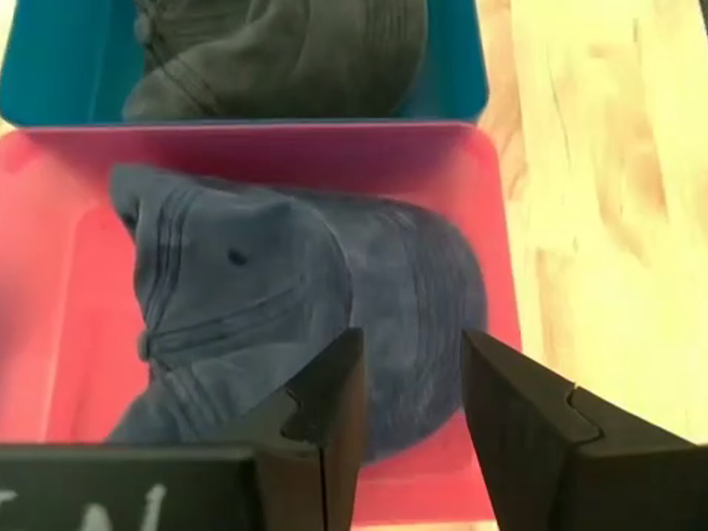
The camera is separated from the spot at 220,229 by 213mm.
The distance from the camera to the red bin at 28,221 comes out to 265mm.
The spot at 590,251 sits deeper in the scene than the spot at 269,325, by 95mm.
